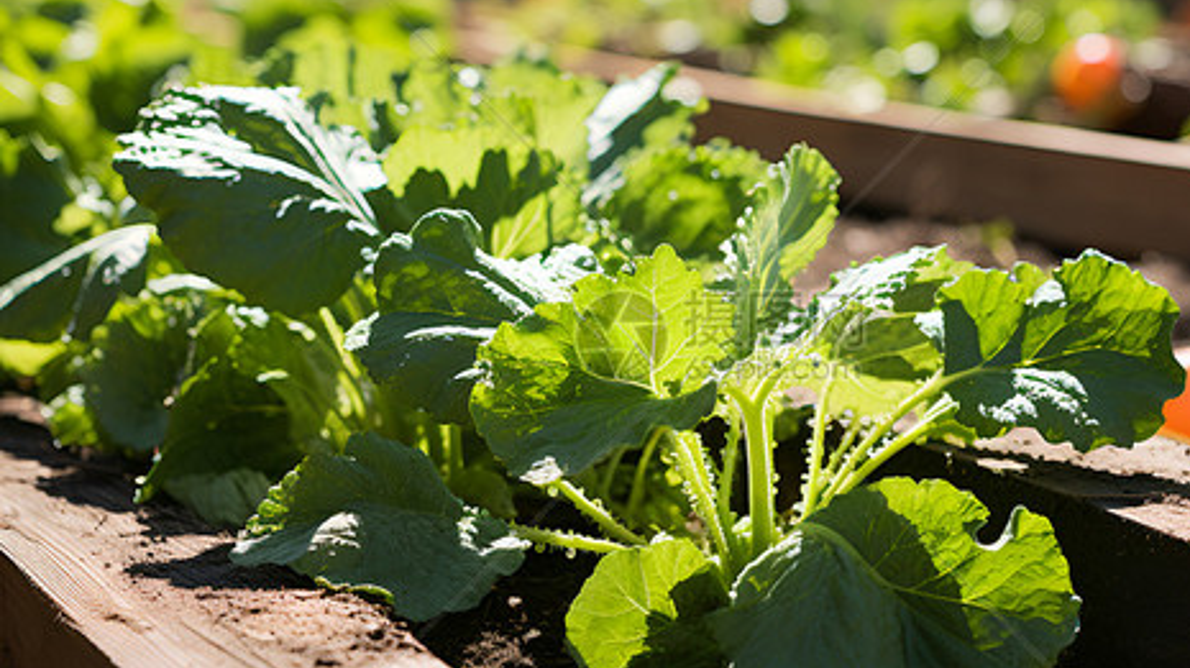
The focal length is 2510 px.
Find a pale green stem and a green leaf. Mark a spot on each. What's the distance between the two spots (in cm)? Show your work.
Pale green stem: pixel (758, 472), depth: about 107.1 cm
Green leaf: pixel (896, 610), depth: about 104.1 cm
Offset across the image: about 8.0 cm
Depth offset = 107.1 - 104.1 = 3.0 cm
Distance = sqrt(offset across the image^2 + depth offset^2) = sqrt(8.0^2 + 3.0^2) = 8.5 cm
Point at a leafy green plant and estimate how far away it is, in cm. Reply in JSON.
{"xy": [730, 380], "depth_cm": 105.1}
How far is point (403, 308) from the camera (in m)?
1.08
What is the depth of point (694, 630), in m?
1.04
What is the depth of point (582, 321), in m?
1.02
